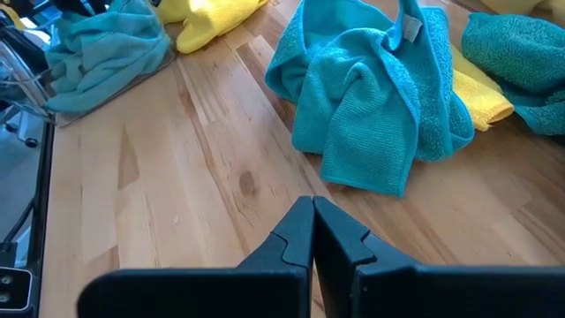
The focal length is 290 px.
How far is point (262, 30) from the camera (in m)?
0.427
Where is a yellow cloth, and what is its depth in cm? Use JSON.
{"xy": [478, 89], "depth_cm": 23.1}
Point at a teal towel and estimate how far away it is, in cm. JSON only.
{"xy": [359, 67], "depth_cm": 23.9}
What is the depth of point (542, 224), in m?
0.204
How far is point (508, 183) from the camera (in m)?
0.224
